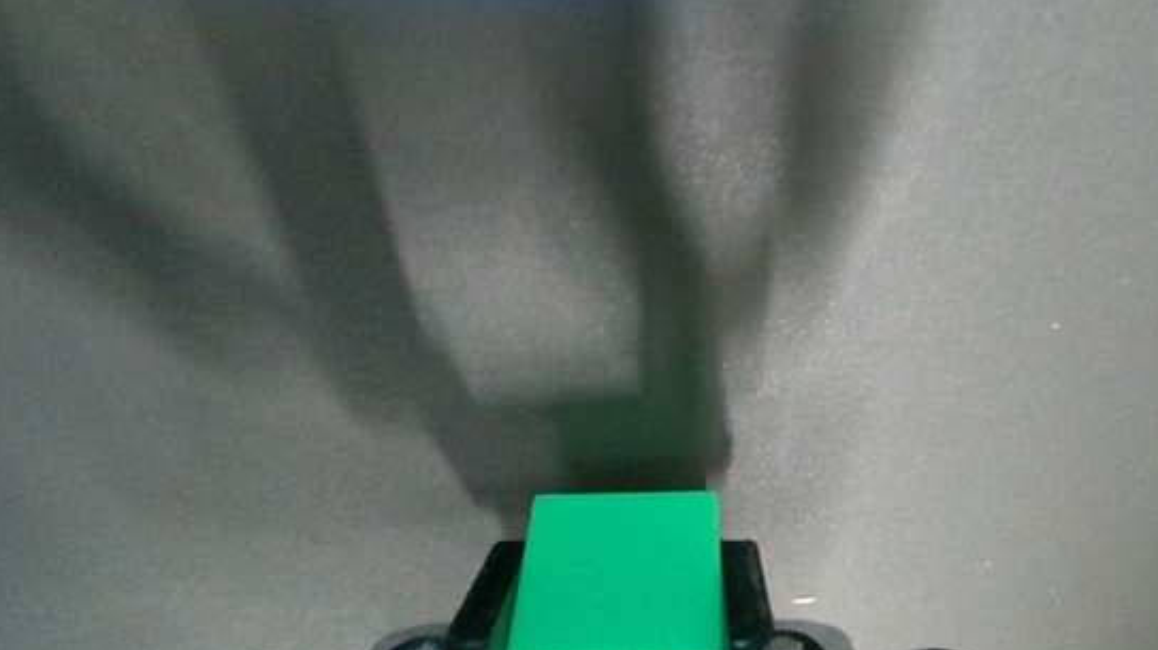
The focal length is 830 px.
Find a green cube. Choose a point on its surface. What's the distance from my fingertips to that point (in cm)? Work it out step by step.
Where the fingertips would meet: pixel (626, 624), depth ≈ 16.4 cm
Green cube: pixel (617, 644), depth ≈ 12.8 cm
Ahead = object depth - fingertip depth = 12.8 - 16.4 = -3.6 cm
Right of the fingertips ≈ 0.1 cm
Down from the fingertips ≈ -1.1 cm
Distance = sqrt(ahead^2 + right^2 + down^2) = sqrt((-3.6)^2 + 0.1^2 + (-1.1)^2) = 3.8 cm
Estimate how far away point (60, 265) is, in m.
0.12
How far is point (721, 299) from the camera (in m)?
0.14
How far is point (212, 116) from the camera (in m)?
0.11
